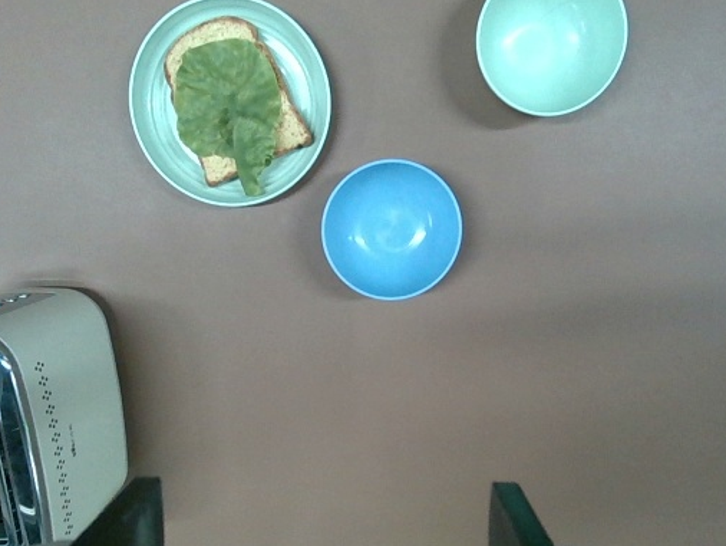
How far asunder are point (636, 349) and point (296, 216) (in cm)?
39.8

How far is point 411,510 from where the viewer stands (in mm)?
643

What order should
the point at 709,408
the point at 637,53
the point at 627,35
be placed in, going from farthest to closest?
the point at 709,408 > the point at 637,53 > the point at 627,35

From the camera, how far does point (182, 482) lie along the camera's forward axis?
644mm

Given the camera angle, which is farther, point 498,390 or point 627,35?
point 498,390

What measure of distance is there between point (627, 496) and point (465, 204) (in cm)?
39.2

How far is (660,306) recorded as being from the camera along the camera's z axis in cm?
59.7

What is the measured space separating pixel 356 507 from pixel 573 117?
0.493m

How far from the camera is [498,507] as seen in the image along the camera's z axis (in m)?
0.136

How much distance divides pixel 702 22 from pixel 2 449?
75.2 cm

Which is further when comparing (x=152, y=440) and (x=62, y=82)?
(x=152, y=440)

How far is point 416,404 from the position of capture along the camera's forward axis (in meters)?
0.622

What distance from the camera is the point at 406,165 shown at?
1.753 ft

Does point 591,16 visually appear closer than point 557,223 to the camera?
Yes

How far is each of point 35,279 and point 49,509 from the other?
0.844 feet

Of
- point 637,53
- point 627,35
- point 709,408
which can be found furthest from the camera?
point 709,408

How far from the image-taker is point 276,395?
0.624m

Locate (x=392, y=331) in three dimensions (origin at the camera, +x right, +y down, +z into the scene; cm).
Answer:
(3.2, 6.4, 60.9)

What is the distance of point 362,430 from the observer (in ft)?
2.061

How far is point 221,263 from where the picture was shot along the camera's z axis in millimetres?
601

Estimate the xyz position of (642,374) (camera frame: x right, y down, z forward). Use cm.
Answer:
(31.0, 11.2, 61.0)

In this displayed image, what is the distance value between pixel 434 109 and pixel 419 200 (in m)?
0.094

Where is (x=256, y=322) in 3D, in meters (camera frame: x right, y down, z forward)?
(-0.118, 0.055, 0.611)
